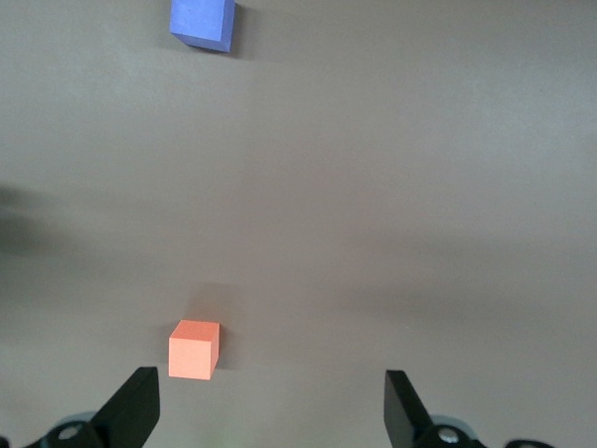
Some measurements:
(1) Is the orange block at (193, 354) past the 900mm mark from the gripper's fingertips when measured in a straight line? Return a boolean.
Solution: false
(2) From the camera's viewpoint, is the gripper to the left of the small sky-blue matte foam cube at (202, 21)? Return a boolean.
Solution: false
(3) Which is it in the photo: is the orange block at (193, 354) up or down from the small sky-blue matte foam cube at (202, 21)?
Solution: down
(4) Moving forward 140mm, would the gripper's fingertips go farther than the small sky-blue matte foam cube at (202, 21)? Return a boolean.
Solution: false
